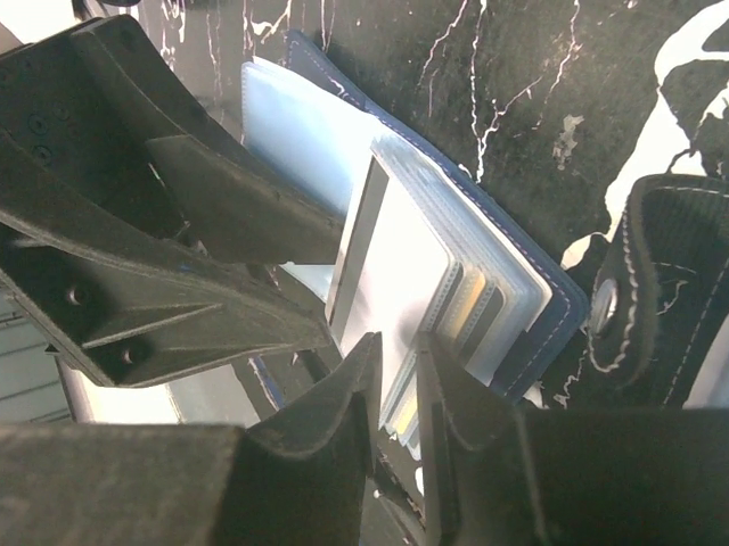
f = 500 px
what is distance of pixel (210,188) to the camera 195 mm
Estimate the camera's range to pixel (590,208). 113 mm
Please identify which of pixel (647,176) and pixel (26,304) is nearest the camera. pixel (647,176)
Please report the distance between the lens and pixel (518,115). 124 mm
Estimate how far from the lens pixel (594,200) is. 112 mm
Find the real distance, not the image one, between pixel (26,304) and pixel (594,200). 163 mm
